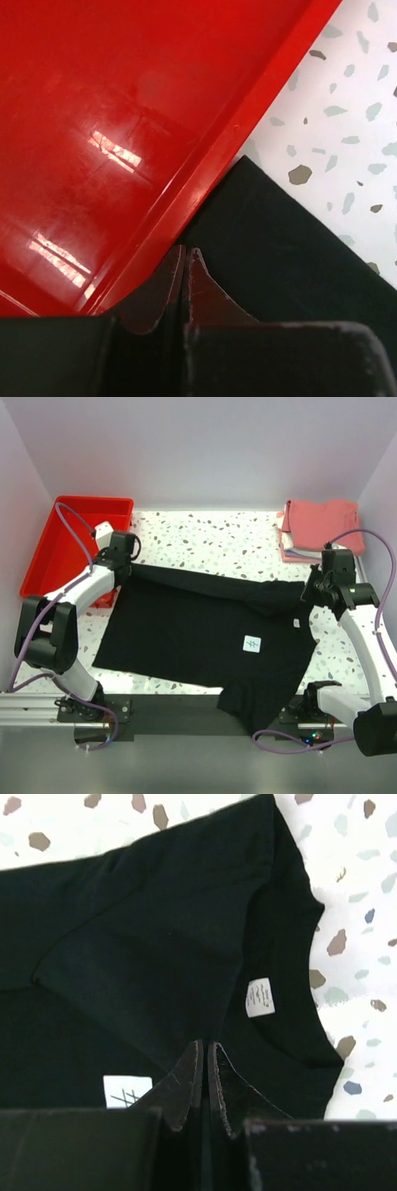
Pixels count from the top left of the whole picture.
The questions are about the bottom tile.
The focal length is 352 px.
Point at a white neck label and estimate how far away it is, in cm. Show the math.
Pixel: (260, 998)
Endpoints: (254, 980), (261, 1015)
Apparent span = sqrt((261 - 254)^2 + (1015 - 980)^2) = 36 px
Actual span: about 3.1 cm
Distance from the camera = focal length * actual span / apparent span = 352 * 3.1 / 36 = 30.3 cm
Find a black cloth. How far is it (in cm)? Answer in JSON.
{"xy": [140, 938], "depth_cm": 30.3}
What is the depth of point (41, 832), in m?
0.304
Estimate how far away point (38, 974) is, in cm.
32.3
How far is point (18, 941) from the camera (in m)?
0.320
